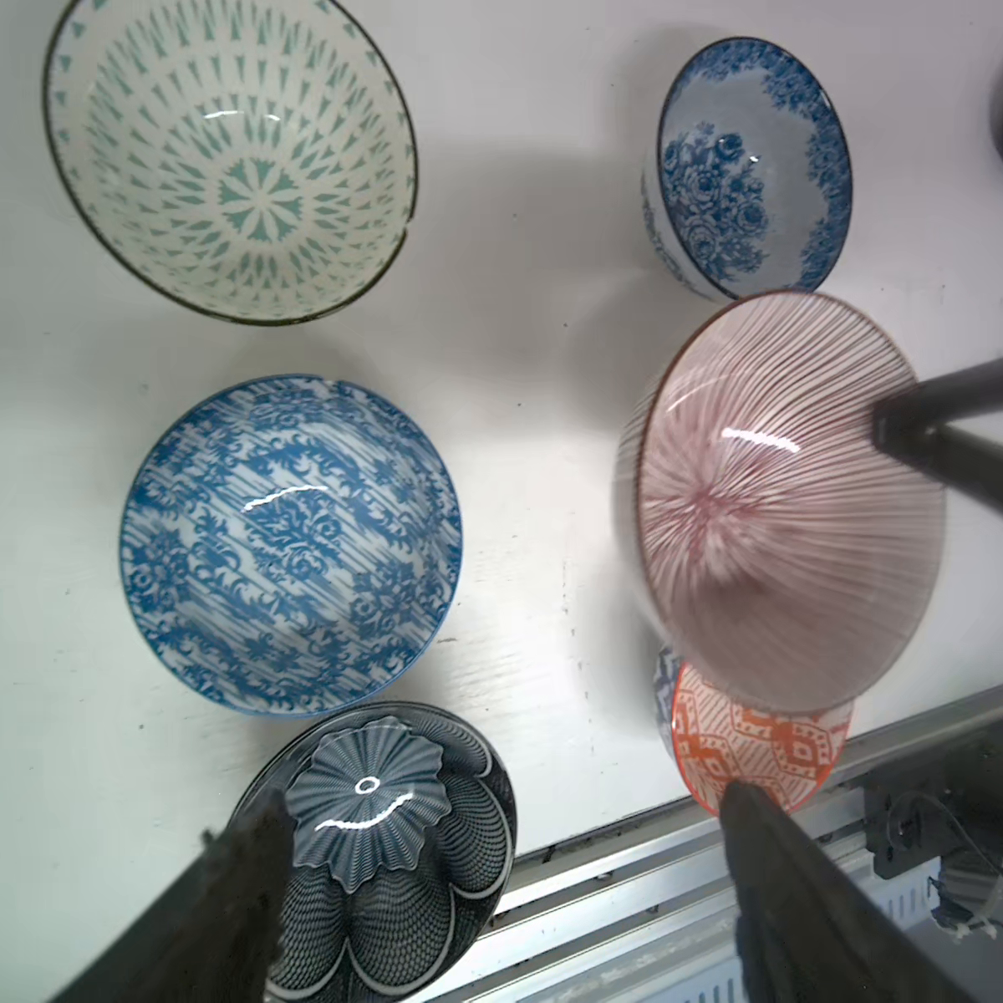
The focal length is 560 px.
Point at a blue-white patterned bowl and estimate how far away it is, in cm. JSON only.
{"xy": [293, 534], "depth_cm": 25.0}
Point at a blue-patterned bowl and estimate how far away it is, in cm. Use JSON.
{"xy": [388, 778], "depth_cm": 26.4}
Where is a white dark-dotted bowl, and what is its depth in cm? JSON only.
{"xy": [226, 113], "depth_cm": 23.1}
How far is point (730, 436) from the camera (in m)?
0.204
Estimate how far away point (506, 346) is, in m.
0.288
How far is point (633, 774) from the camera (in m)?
0.326
